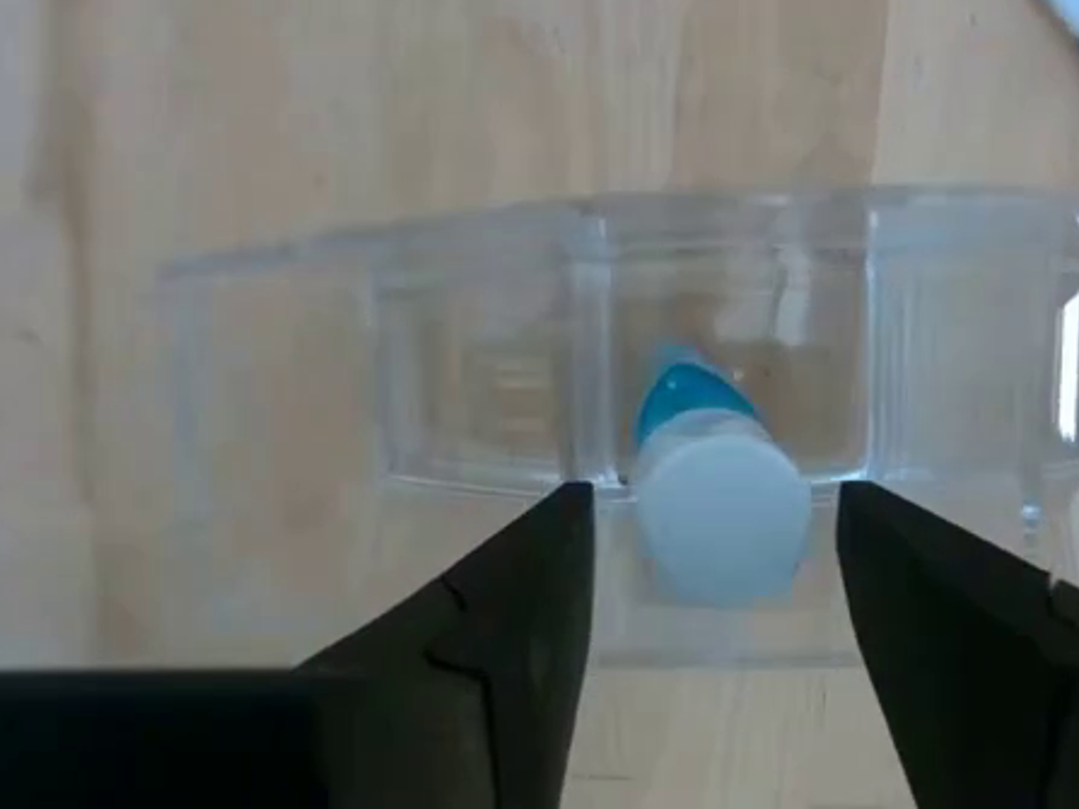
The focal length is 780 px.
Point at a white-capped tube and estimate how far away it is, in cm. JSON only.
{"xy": [715, 501], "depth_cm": 10.3}
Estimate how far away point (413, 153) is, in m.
0.182
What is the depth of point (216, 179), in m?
0.183
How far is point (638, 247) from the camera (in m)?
0.185
